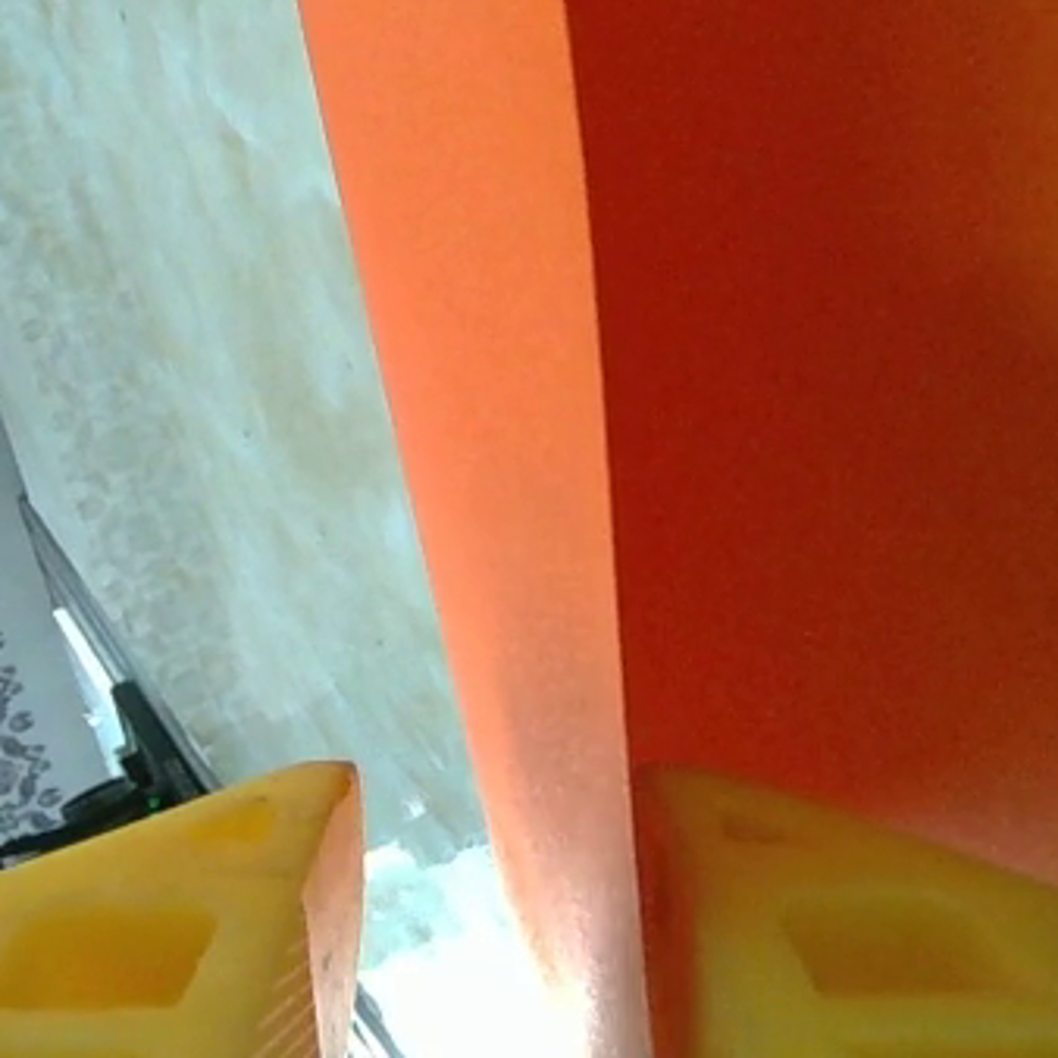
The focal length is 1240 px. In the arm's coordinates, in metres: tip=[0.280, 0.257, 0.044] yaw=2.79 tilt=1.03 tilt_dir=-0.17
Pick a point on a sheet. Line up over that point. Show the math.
Sheet: at (834, 217)
Spot straight below the gripper: (730, 697)
Error right in the image ≈ -0.003 m
Error up in the image ≈ 0.043 m
Image right, in the arm's axes = (cos(yaw), sin(yaw)) = (cos(2.79), sin(2.79)) = (-0.939, 0.344)
Image up, in the arm's axes = (-sin(yaw), cos(yaw)) = (-0.344, -0.939)
Move = error right × image right + error up × image up = -0.003 × (-0.939, 0.344) + 0.043 × (-0.344, -0.939) = (-0.012, -0.041) m
Goal = tip + move = (0.280, 0.257) + (-0.012, -0.041) = (0.268, 0.216) m
Distance to move = √((-0.012)² + (-0.041)²) = 0.043 m
Lined up already (within 0.02 m)? 0.043 ≥ 0.02, so no
